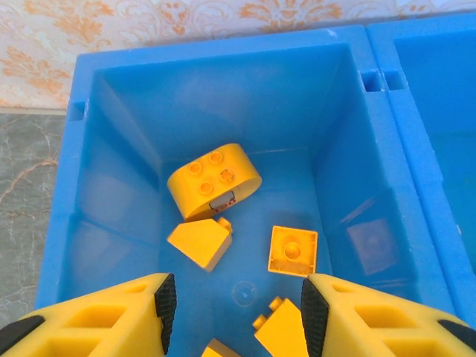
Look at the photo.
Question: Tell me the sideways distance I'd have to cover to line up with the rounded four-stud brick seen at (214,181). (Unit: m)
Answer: 0.016 to the left

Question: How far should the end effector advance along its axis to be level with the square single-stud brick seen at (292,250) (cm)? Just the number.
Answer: 9.4

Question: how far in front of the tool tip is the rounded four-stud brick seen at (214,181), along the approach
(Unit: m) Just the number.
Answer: 0.109

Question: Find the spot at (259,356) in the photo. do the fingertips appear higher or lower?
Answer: higher

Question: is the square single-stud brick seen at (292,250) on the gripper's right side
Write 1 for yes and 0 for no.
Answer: 1

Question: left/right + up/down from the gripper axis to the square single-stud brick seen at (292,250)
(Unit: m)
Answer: 0.038 to the right / 0.062 down

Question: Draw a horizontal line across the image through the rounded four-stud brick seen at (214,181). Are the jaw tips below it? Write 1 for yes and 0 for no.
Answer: 1

